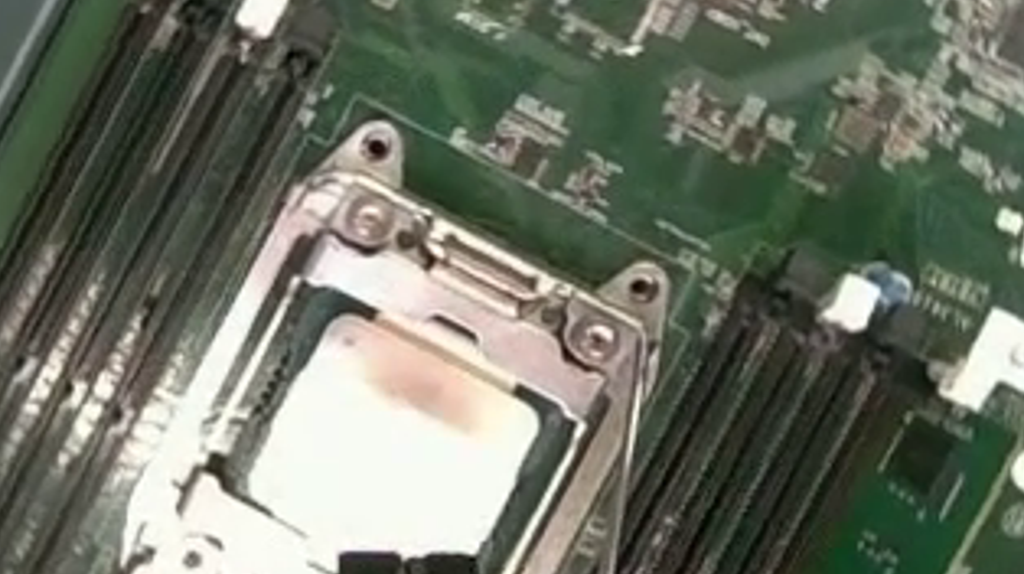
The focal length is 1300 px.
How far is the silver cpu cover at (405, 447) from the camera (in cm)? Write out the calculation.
Actual size: about 7.6 cm
Edges: (209, 343), (575, 537)
Size in the image = sqrt((575 - 209)^2 + (537 - 343)^2) = 414 px
Distance = focal length * actual size / size in the image = 1300 * 7.6 / 414 = 23.9 cm
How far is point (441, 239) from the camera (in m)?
0.23
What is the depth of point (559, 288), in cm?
23.5
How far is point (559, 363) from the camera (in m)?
0.23
